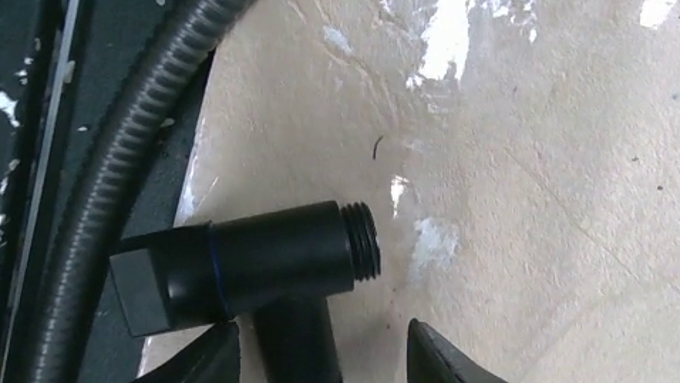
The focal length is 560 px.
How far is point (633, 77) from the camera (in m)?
0.149
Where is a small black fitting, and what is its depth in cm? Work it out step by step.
Pixel: (181, 278)
Edge pixels: (117, 291), (376, 239)
Span in the image = sqrt((376 - 117)**2 + (291 - 239)**2) = 264 px
Real span ~ 6.5 cm
Depth = focal length * real span / span in the image = 560 * 6.5 / 264 = 13.8 cm
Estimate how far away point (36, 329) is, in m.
0.155
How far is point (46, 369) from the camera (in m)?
0.157
